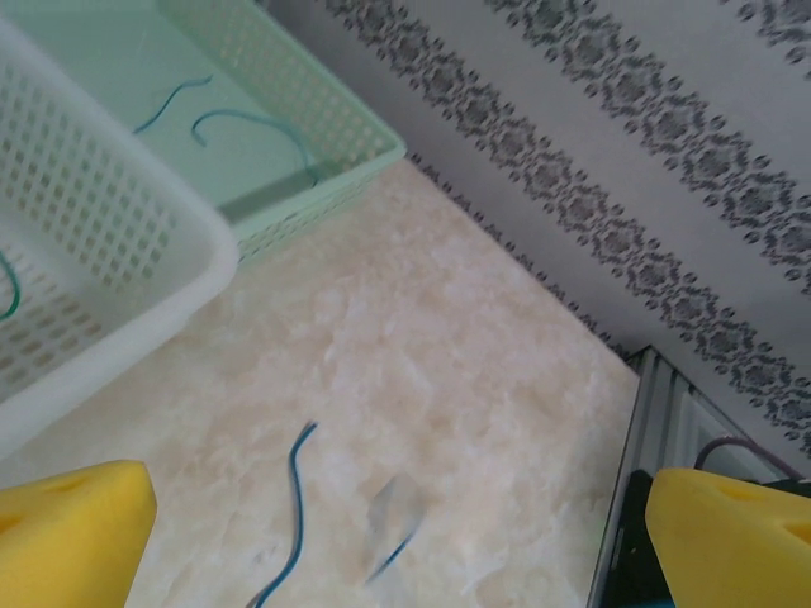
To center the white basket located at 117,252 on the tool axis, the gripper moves 172 mm to the left and 29 mm down.
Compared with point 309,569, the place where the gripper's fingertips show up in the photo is higher.
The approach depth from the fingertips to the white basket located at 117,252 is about 213 mm.
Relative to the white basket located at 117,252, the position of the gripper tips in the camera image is lower.
